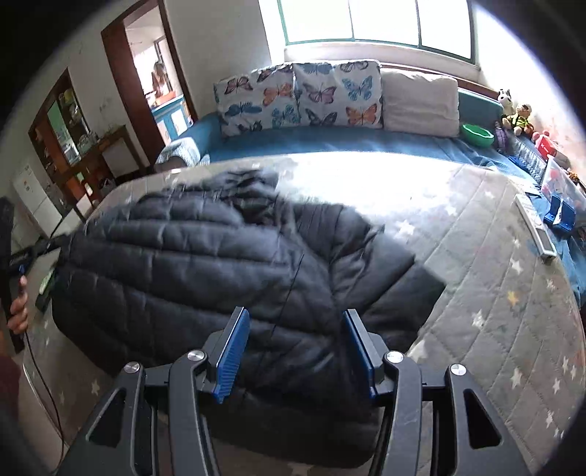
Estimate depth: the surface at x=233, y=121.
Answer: 55.2 in.
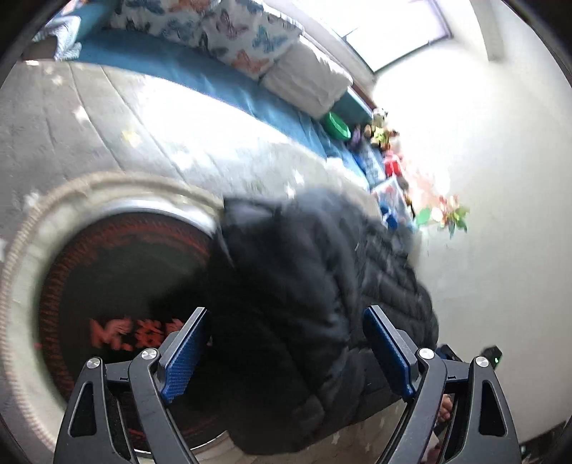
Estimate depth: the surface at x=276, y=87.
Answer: 40.3 in.
